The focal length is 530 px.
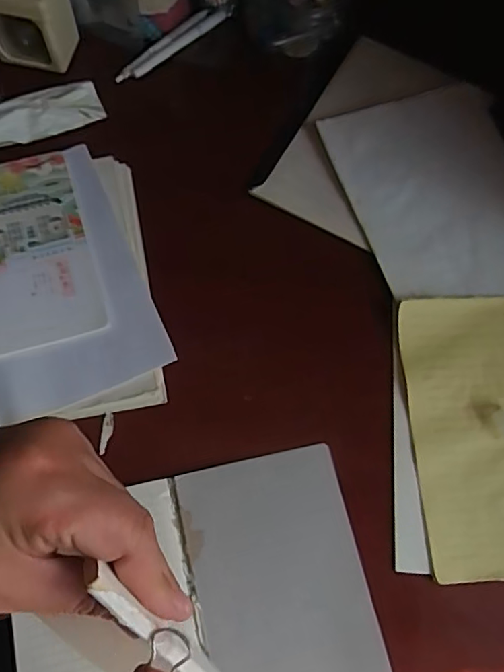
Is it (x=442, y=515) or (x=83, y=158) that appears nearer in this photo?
(x=442, y=515)

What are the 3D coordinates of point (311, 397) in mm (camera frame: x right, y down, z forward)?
(55, 58, 491)

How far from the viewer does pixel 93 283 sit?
0.507 meters

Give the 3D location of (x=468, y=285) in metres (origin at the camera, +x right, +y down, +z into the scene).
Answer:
(0.215, -0.049, 0.541)

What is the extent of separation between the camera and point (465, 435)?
48.4 centimetres

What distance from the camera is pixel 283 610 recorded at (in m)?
0.428

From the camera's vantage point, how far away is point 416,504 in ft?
1.512

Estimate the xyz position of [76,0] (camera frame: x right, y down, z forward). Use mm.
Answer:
(-193, -365, 610)

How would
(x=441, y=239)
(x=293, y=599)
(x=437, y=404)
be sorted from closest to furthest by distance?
(x=293, y=599) < (x=437, y=404) < (x=441, y=239)

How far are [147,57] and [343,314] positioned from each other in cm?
38.0

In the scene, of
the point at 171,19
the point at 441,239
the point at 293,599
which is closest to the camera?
the point at 293,599

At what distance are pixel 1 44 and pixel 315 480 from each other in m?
0.573

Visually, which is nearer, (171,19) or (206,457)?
(206,457)

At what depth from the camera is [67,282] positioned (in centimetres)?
50.7

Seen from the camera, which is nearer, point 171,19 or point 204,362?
point 204,362

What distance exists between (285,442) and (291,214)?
0.775 feet

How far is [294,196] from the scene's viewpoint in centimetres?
56.6

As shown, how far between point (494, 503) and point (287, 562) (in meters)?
0.189

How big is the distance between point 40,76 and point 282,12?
289 millimetres

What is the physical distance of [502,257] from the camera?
553mm

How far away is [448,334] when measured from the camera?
516 mm

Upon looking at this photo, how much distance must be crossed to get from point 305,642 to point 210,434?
18.8 cm

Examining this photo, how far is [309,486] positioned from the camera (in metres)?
0.468
